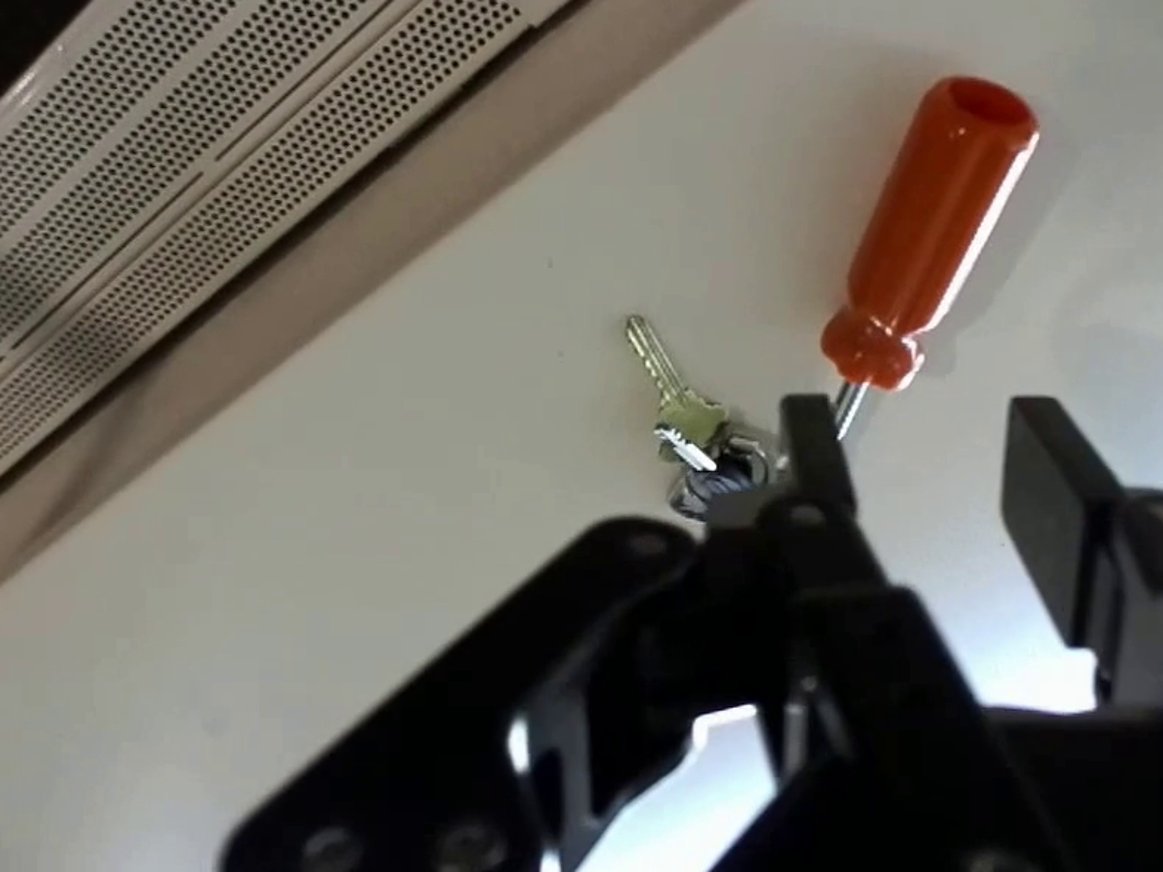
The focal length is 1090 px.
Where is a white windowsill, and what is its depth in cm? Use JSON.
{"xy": [409, 518], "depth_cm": 37.4}
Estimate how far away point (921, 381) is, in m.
0.344
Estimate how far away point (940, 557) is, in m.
0.399
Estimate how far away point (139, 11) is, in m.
0.416
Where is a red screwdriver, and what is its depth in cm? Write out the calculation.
Location: (919, 230)
Edges: (862, 231), (963, 281)
Span in pixels = √((963 - 862)² + (281 - 231)²) = 113 px
True span ≈ 3.0 cm
Distance from the camera = focal length × true span / span in pixels = 1090 × 3.0 / 113 = 28.9 cm
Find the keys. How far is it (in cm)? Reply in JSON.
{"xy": [684, 416], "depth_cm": 34.4}
